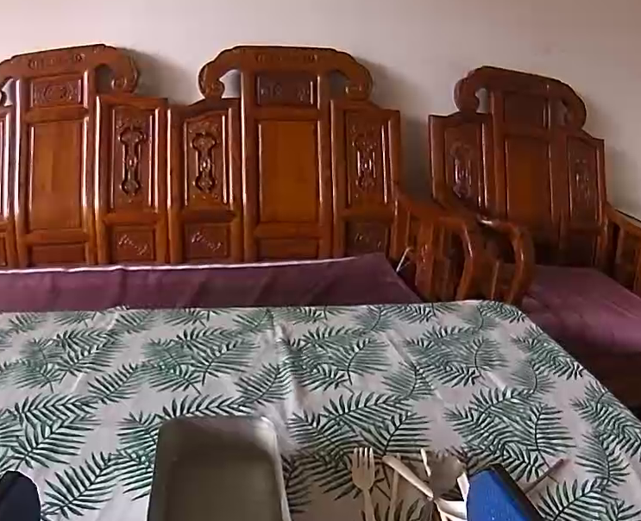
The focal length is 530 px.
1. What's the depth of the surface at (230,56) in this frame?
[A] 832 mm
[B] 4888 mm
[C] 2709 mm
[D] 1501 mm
D
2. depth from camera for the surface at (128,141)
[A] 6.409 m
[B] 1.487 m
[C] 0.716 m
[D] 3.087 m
B
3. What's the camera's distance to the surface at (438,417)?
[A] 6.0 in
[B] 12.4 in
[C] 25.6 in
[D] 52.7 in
C
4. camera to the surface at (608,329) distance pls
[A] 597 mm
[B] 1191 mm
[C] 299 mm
B
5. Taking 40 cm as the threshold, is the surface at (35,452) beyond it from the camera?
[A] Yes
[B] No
A
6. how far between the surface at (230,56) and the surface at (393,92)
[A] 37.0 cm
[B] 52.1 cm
B
